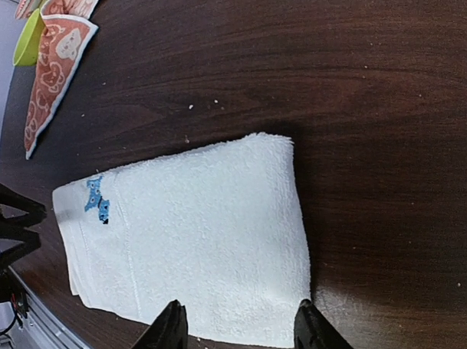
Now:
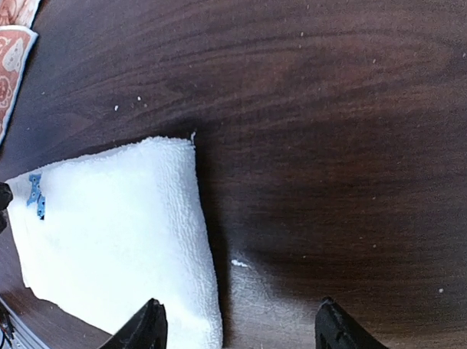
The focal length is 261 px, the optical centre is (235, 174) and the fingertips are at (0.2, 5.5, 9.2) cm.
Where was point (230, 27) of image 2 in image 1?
[306, 51]
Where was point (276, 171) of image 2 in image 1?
[338, 176]
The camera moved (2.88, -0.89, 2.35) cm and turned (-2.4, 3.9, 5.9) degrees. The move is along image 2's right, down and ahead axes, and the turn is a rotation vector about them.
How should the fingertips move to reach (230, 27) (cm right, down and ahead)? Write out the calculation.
Same point in image 1: (306, 51)
Lens distortion: too large to triangulate
Estimated depth ≈ 12.4 cm
Right of the camera ≈ -0.3 cm
Down from the camera ≈ -7.9 cm
Offset = (right, down, depth) − fingertips = (-0.3, -7.9, 12.4) − (0.2, 5.5, 9.2) = (-0.5, -13.4, 3.2) cm
Is that point where the fingertips would close? no
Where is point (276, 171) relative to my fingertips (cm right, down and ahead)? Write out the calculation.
Same point in image 1: (338, 176)
Lens distortion: too large to triangulate
Estimated depth ≈ 11.7 cm
Right of the camera = (x − centre x) × depth / focal length = (276 − 235) × 11.7 / 261 = 1.8 cm
Down from the camera = (y − centre y) × depth / focal length = (171 − 174) × 11.7 / 261 = -0.1 cm
Offset = (right, down, depth) − fingertips = (1.8, -0.1, 11.7) − (0.2, 5.5, 9.2) = (1.6, -5.6, 2.5) cm
Is that point where the fingertips would close? no
